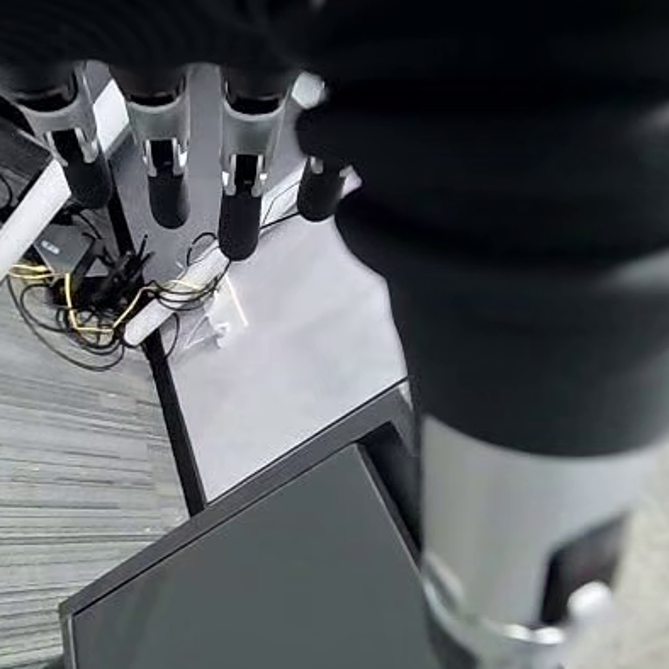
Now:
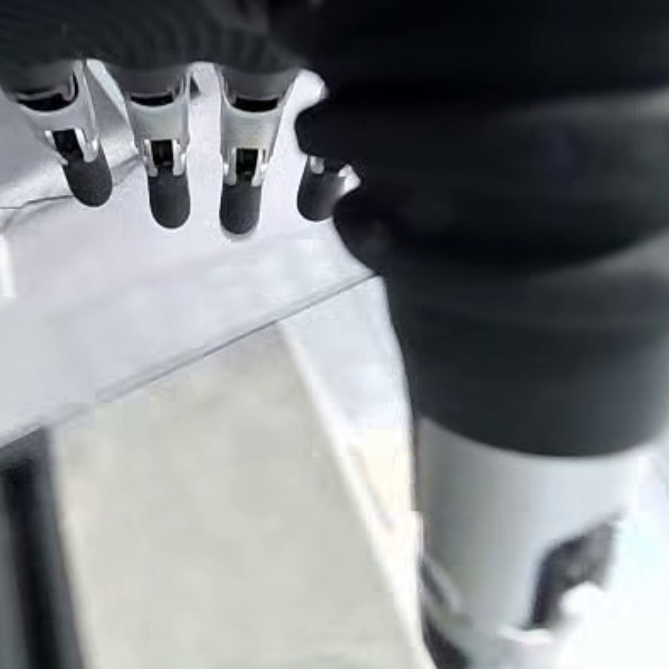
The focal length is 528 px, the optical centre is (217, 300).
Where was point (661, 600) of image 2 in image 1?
out of view
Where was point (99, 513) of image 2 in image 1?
hidden
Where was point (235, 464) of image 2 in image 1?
hidden
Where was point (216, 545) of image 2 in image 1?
hidden
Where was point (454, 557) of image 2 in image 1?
on the gripper
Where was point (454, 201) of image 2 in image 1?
on the gripper
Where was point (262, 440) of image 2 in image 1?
hidden
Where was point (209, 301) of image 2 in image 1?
hidden
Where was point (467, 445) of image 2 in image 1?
on the gripper
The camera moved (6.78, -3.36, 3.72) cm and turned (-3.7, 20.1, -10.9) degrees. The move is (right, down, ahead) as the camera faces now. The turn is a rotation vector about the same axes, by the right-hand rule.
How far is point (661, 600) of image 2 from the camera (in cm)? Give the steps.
Match in image 1: out of view, so can't triangulate
Depth ≈ 56.6 cm
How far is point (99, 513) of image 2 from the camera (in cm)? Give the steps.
Match in image 1: hidden, so can't triangulate
Depth ≈ 29.8 cm
